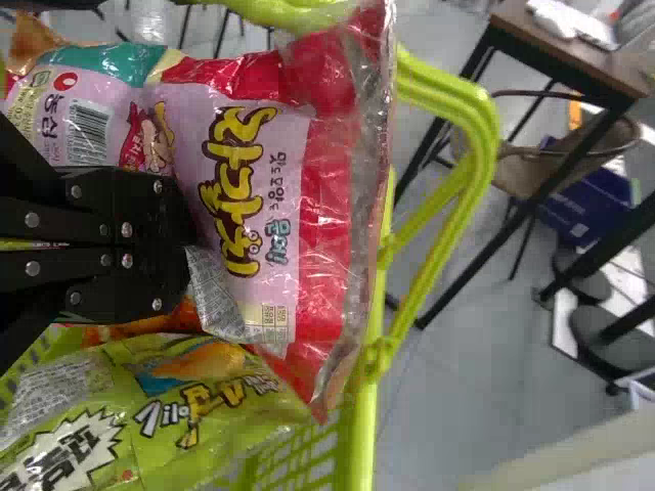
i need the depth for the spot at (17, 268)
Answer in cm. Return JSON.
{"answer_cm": 9.4}
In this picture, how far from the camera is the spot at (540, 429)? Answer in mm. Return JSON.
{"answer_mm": 1356}
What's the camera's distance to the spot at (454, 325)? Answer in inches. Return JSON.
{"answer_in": 61.2}
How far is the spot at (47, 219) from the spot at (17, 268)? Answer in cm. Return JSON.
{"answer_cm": 1.4}
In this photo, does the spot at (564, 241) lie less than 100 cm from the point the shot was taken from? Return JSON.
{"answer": false}
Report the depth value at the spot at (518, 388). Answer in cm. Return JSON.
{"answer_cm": 144.2}
